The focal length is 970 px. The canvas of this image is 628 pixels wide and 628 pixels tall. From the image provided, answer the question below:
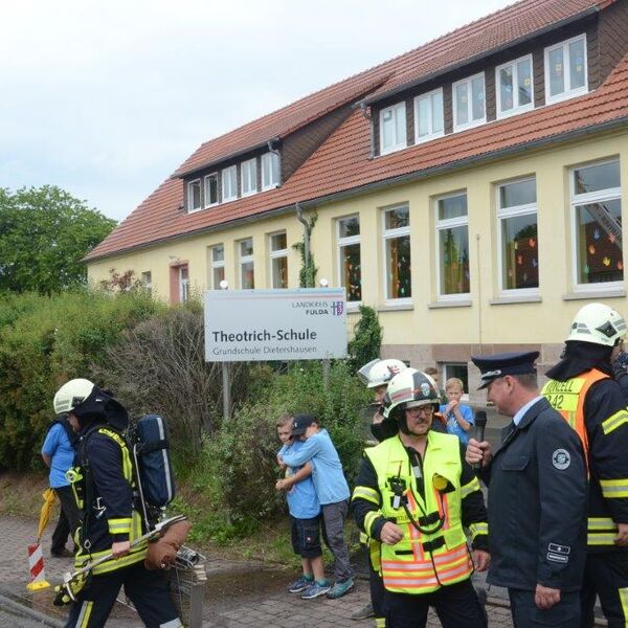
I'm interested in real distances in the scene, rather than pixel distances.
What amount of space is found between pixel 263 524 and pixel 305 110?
2058 centimetres

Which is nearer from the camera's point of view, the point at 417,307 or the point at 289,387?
the point at 289,387

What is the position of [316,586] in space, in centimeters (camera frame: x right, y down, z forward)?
(2, 232, 823)

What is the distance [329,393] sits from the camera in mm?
10445

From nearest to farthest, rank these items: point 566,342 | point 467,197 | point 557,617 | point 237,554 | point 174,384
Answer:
1. point 557,617
2. point 566,342
3. point 237,554
4. point 174,384
5. point 467,197

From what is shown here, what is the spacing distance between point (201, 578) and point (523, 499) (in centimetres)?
237

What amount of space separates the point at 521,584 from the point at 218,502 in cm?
693

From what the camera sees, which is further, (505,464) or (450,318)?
(450,318)

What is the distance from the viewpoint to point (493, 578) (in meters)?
4.46

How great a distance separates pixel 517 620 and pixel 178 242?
27.1 meters

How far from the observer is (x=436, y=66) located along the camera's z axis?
2131 cm

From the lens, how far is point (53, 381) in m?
14.6

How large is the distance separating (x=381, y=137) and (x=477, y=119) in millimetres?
3417

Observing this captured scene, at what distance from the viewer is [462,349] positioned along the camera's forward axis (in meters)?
19.2

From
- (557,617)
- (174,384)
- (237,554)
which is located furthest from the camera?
(174,384)

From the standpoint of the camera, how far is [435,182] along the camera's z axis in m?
19.9

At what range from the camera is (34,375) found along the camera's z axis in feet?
49.2

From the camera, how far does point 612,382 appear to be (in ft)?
16.1

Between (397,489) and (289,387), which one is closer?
(397,489)

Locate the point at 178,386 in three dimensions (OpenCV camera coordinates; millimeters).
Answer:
(-1846, 991, 13156)

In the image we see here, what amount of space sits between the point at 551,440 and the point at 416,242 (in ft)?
53.7

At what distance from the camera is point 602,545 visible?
477 cm

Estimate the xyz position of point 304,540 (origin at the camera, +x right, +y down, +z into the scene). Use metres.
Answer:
(-0.08, 1.93, 8.22)
